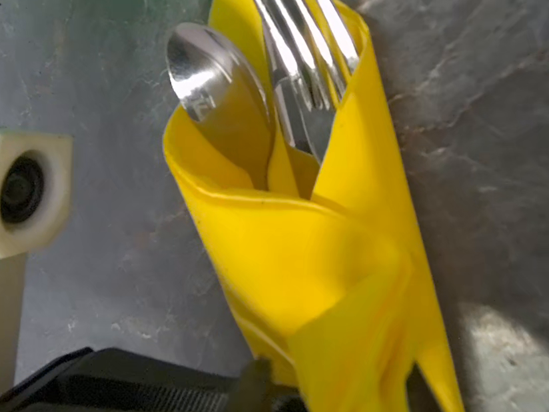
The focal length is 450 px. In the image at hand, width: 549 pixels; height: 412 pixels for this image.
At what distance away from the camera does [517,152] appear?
0.090 m

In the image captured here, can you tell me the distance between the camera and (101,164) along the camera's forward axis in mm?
229

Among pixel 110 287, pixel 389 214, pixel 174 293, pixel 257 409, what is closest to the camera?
pixel 257 409

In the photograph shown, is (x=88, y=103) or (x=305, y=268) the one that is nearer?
(x=305, y=268)

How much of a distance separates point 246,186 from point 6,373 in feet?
0.277

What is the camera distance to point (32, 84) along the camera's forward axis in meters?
0.266

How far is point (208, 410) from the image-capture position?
136 millimetres

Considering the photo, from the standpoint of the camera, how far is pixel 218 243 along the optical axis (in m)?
0.134

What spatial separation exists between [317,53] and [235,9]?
0.033m

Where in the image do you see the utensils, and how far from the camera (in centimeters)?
(294, 69), 12.4 centimeters

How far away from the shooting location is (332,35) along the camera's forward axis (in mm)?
111

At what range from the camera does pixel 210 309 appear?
0.633ft

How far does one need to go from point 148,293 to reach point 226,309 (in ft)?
0.194

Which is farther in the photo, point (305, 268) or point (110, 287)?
point (110, 287)

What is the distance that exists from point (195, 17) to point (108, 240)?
0.132 meters

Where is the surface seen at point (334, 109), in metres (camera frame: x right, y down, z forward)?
(0.017, -0.025, 0.119)

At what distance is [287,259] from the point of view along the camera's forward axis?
0.119 m

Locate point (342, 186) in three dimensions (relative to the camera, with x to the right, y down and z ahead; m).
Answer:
(0.017, -0.005, 0.107)
